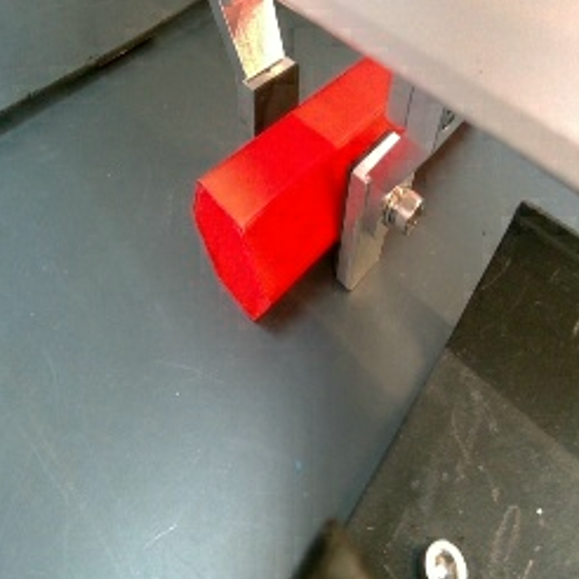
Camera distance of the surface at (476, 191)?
About 16.3 cm
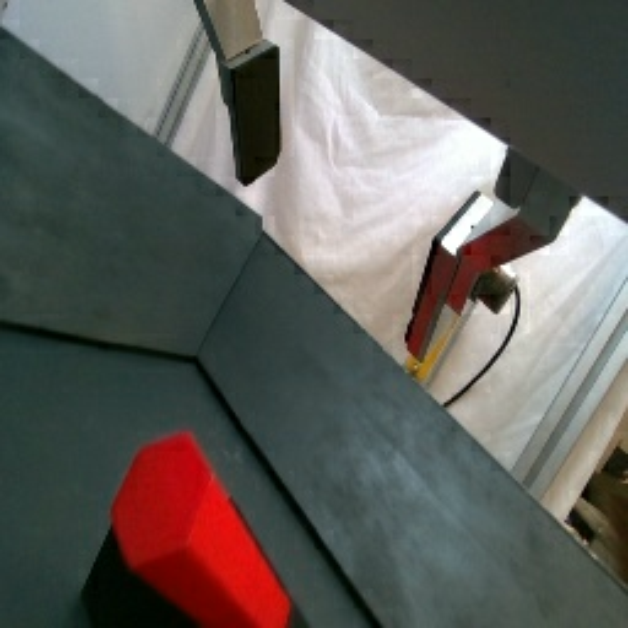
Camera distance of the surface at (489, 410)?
About 53.8 cm
